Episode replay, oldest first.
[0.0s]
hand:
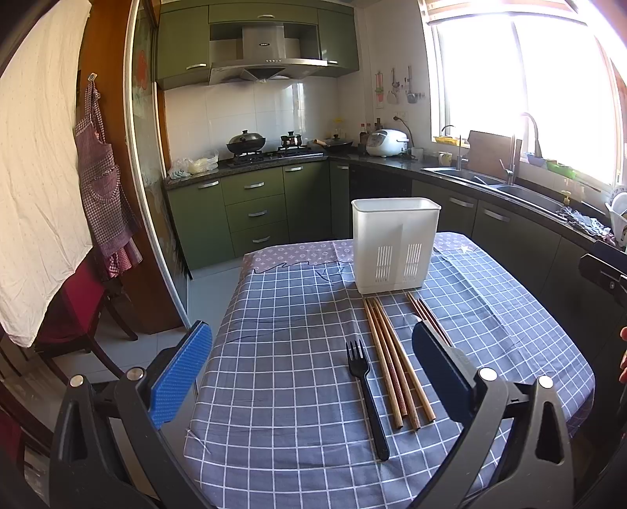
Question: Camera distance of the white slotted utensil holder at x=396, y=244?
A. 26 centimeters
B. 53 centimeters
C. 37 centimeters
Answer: C

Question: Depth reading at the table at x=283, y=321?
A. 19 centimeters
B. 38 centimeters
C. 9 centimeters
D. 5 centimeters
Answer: B

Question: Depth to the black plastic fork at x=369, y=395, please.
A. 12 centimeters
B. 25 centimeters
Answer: B

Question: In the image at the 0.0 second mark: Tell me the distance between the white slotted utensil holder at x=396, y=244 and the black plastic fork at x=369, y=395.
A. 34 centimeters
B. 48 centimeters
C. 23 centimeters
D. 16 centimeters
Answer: C

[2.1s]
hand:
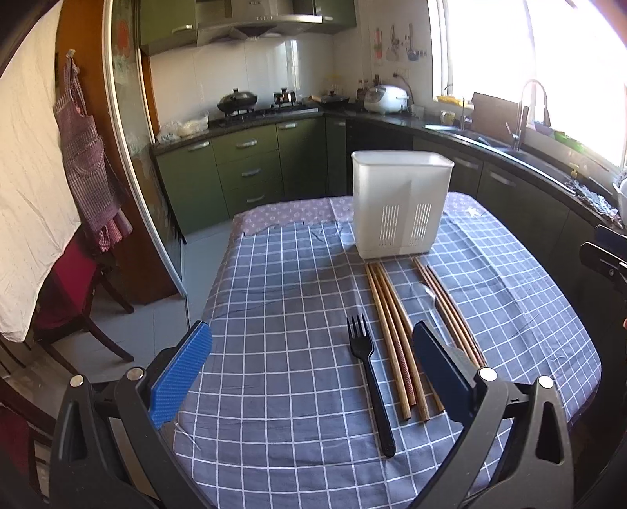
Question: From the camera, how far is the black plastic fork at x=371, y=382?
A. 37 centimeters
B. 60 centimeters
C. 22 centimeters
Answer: C

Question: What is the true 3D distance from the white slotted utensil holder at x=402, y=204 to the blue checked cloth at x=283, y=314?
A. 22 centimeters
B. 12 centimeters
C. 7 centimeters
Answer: A

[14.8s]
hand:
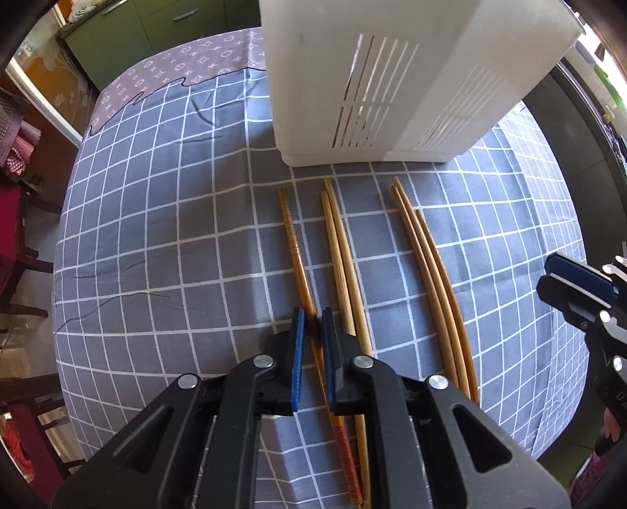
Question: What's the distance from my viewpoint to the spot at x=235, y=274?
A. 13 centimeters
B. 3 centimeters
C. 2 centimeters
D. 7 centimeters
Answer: A

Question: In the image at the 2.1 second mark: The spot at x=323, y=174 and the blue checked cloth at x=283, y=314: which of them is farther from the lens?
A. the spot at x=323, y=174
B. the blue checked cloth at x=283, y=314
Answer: A

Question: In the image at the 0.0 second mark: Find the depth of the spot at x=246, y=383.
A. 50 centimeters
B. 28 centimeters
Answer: B

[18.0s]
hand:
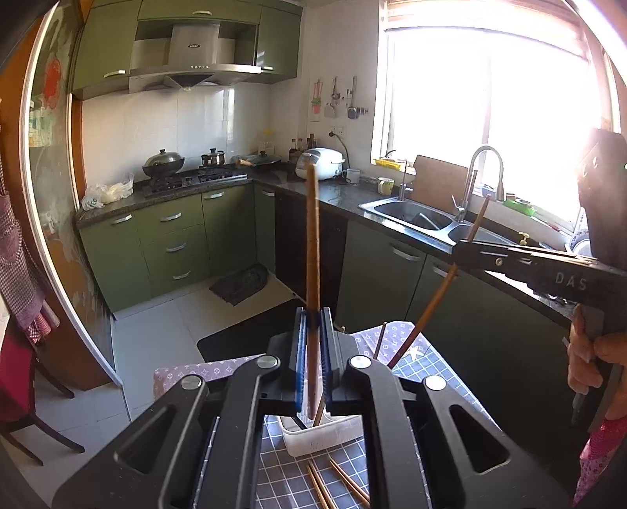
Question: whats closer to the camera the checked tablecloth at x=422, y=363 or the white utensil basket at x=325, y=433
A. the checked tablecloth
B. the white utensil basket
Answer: B

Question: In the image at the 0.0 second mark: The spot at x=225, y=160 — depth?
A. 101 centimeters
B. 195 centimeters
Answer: B

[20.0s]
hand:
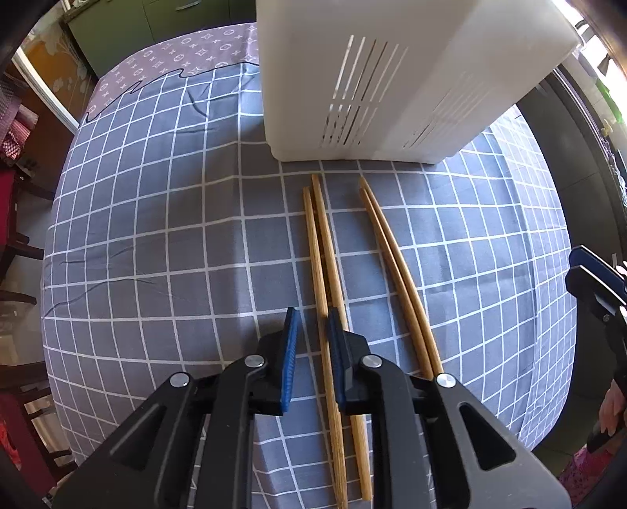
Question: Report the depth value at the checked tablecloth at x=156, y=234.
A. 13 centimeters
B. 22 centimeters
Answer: A

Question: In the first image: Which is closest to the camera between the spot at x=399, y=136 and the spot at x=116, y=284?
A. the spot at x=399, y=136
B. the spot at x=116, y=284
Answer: B

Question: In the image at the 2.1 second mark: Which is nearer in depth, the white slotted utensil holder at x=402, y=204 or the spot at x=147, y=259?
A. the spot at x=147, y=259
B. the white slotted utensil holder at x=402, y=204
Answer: B

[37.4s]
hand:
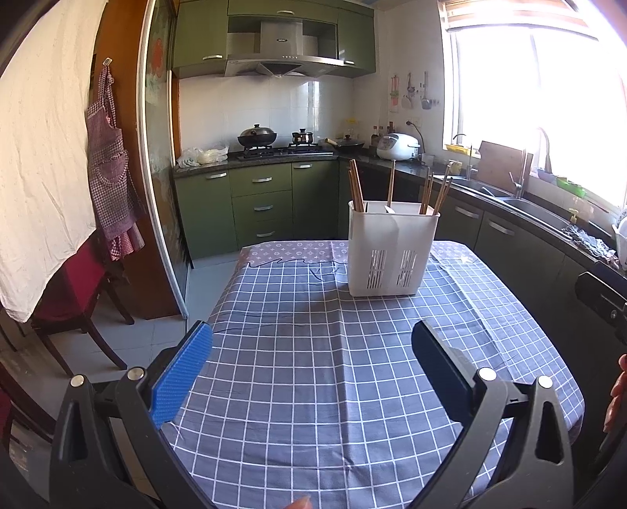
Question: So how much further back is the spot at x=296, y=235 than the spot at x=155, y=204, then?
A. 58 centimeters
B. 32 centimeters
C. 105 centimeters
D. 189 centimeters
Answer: C

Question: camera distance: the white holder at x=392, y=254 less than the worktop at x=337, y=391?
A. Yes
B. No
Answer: B

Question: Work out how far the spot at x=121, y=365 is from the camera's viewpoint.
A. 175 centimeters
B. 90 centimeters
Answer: B

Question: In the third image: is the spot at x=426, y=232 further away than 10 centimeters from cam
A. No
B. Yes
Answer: B

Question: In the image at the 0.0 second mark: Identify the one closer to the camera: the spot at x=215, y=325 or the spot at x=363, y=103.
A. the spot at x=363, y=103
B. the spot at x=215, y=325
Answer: B

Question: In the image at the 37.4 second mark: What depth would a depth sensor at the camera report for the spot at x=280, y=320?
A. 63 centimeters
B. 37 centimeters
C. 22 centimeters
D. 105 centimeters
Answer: B

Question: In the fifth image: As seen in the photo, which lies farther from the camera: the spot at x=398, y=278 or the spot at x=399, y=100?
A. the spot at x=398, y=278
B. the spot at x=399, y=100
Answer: A

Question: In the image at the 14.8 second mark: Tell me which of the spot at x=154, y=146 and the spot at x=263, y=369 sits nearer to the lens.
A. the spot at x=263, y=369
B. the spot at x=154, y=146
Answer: A

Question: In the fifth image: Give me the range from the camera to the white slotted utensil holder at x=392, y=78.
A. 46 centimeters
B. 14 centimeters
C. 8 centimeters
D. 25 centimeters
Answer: C

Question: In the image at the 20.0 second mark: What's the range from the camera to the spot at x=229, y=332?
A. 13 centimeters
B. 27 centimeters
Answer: A

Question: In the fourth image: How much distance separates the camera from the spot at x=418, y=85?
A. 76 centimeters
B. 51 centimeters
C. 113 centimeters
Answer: C

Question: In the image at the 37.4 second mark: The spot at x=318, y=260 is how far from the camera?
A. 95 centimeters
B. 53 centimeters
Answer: B

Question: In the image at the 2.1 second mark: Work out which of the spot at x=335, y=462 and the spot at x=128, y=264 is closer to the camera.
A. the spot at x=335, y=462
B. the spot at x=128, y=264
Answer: A

